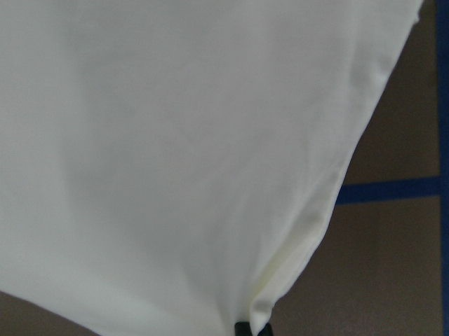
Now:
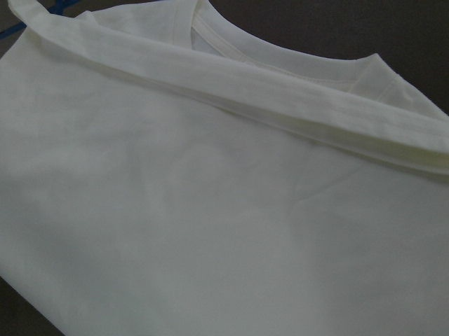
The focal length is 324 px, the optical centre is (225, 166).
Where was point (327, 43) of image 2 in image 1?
out of view
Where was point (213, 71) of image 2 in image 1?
out of view
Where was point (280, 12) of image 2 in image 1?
out of view
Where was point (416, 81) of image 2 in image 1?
out of view
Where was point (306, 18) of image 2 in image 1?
out of view
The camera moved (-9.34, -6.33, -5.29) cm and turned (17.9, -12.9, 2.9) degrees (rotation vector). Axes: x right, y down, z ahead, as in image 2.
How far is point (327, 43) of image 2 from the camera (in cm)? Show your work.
Same point in image 1: out of view, so can't triangulate
Depth ≈ 25.7 cm
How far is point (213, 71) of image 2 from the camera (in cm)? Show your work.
Same point in image 1: out of view, so can't triangulate
Depth ≈ 28.2 cm
